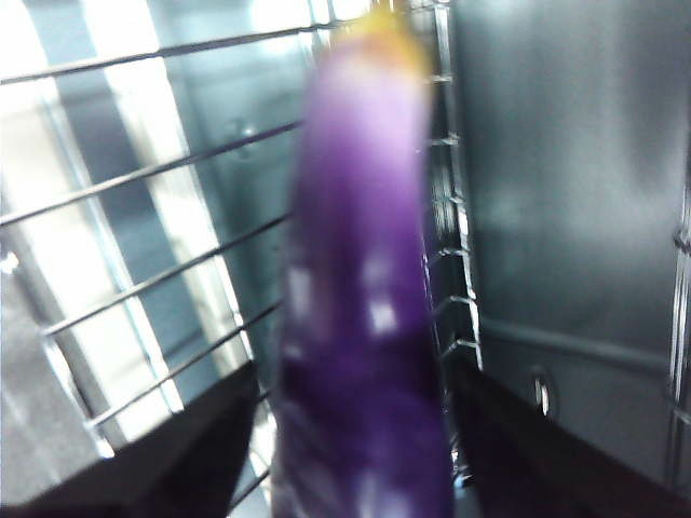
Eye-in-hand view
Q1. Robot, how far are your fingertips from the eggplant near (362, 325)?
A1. Roughly 1.9cm.

